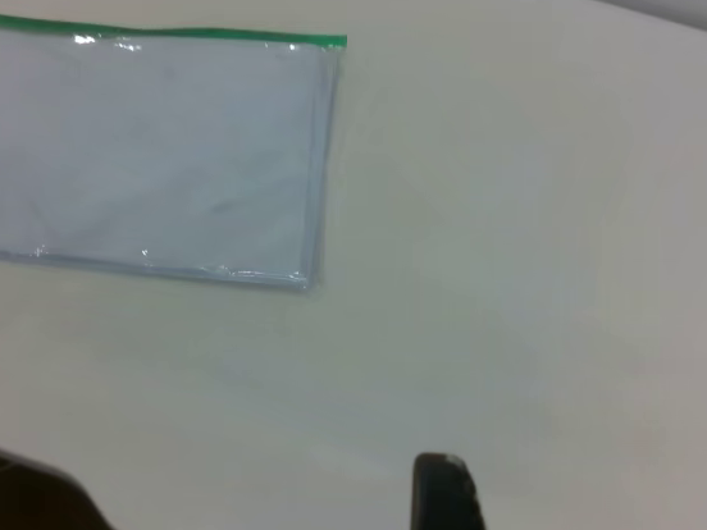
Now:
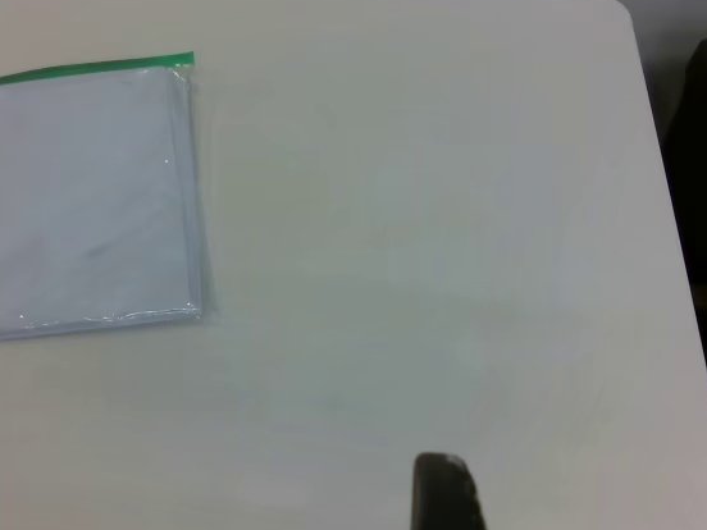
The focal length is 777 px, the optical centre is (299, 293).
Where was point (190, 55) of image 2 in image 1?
[343, 38]
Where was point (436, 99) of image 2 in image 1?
[579, 122]
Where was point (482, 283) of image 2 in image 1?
[591, 311]
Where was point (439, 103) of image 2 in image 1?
[582, 126]
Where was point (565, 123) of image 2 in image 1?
out of view
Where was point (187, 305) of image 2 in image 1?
[295, 273]
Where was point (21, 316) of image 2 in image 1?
[141, 253]
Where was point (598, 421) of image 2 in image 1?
[684, 473]
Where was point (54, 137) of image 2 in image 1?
[202, 94]
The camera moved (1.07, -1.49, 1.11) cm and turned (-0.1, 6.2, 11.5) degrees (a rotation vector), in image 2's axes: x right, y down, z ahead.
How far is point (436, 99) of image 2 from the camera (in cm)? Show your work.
In image 1: (579, 122)
Lens distortion: small
Corrected for the turn = (579, 122) rotated by (0.1, -6.2, -11.5) degrees = (450, 83)
Disparity in y = 83 - 99 = -16 px
Pixels from centre = 83 - 293 = -210 px
Depth = (focal length * move down - pixels from centre * move ahead) / disparity = (777 * (-1.49) - (-210) * 1.11) / (-16) = (-1157.73 - (-233.1)) / (-16) = -924.63 / (-16) = 57.8 cm
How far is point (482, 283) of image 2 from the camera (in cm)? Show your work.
In image 1: (591, 311)
Lens distortion: small
Corrected for the turn = (591, 311) rotated by (0.1, -6.2, -11.5) degrees = (497, 261)
Disparity in y = 261 - 283 = -22 px
Pixels from centre = 261 - 293 = -32 px
Depth = (focal length * move down - pixels from centre * move ahead) / disparity = (777 * (-1.49) - (-32) * 1.11) / (-22) = (-1157.73 - (-35.52)) / (-22) = -1122.21 / (-22) = 51.0 cm
